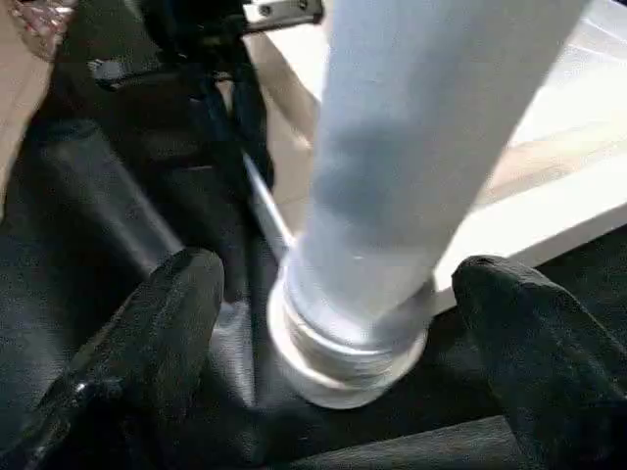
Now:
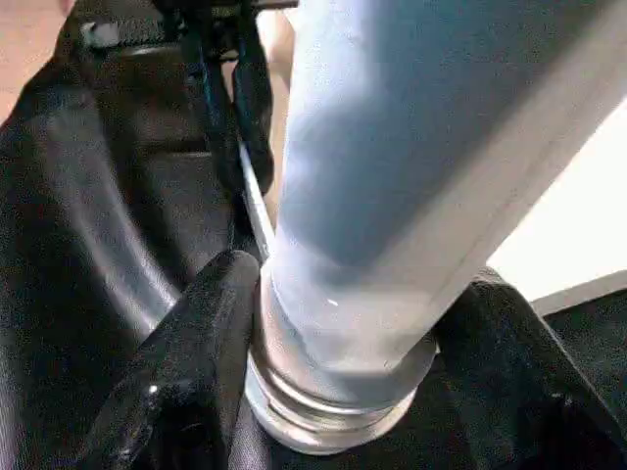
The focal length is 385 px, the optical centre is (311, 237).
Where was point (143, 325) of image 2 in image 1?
hidden
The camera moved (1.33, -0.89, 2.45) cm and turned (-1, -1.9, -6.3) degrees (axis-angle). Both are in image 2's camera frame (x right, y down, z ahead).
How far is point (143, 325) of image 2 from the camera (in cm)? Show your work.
Same point in image 1: hidden, so can't triangulate
Depth by eye ~ 17.9 cm
